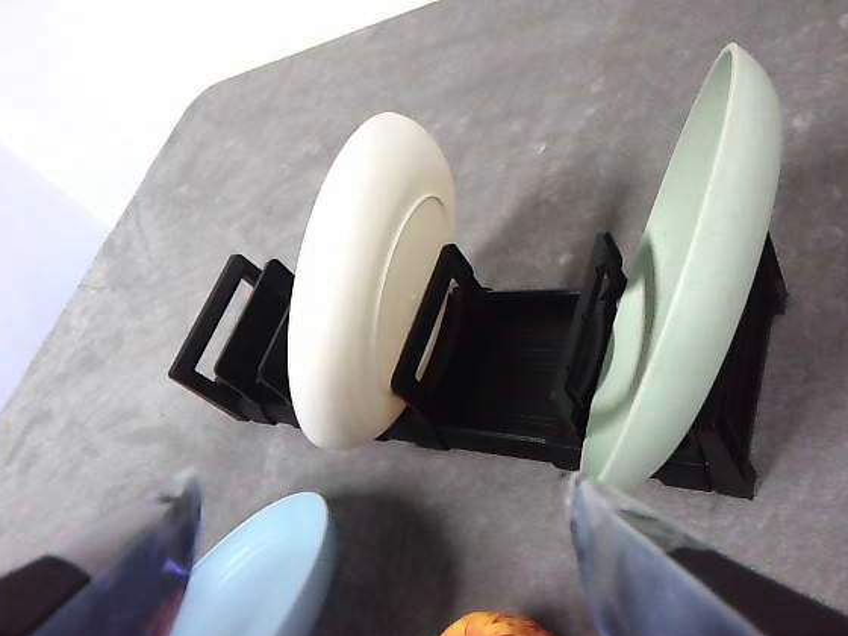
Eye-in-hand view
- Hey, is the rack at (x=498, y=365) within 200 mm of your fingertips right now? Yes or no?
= no
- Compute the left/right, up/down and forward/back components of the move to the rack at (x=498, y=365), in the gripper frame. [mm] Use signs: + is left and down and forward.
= [-74, 91, 299]
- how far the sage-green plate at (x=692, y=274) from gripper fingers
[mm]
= 135
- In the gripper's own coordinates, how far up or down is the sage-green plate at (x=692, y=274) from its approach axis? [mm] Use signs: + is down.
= -21
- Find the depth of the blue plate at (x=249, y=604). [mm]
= 376
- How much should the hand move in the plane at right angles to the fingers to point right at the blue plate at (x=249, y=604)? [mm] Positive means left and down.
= [76, 189]
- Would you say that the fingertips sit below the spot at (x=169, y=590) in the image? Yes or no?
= no
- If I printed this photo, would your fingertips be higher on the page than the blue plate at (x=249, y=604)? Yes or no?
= yes
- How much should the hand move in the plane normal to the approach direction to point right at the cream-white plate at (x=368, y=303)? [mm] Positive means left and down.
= [9, 22]
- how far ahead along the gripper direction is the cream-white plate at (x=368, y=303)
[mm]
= 207
